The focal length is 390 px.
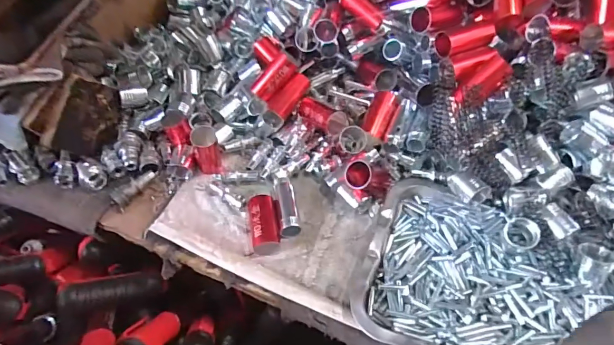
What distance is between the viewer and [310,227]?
441mm

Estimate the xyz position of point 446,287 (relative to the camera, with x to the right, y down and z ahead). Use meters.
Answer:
(0.129, 0.106, 0.364)

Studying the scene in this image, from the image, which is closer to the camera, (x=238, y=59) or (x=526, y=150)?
(x=526, y=150)

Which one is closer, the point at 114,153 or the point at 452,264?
the point at 452,264

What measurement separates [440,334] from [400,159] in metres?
0.199

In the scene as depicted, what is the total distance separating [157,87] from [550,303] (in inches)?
20.55

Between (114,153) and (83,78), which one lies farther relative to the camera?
(114,153)

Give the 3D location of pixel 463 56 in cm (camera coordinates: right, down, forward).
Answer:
(18.0, -13.4, 45.3)

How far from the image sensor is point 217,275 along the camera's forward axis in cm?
40.6

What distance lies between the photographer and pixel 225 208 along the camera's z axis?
0.456 metres

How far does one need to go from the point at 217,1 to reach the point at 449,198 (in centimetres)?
44.3

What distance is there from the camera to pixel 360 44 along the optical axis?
0.510 metres

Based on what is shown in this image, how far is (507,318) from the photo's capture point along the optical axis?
0.348 m

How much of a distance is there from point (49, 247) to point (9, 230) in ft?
0.169

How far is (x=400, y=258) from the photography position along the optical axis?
39.0 centimetres

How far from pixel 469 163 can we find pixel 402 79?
0.148 m

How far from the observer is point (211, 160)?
1.519 ft

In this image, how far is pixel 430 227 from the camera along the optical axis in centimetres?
40.4

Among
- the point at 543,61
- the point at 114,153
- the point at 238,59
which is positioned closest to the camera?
the point at 543,61

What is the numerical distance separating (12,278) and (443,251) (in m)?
0.517

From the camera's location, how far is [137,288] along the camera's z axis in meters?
0.459

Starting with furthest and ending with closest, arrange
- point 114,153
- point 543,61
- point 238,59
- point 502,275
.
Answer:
point 238,59 → point 114,153 → point 543,61 → point 502,275

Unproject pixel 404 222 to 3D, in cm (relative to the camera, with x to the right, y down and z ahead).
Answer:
(10.4, 5.4, 42.0)
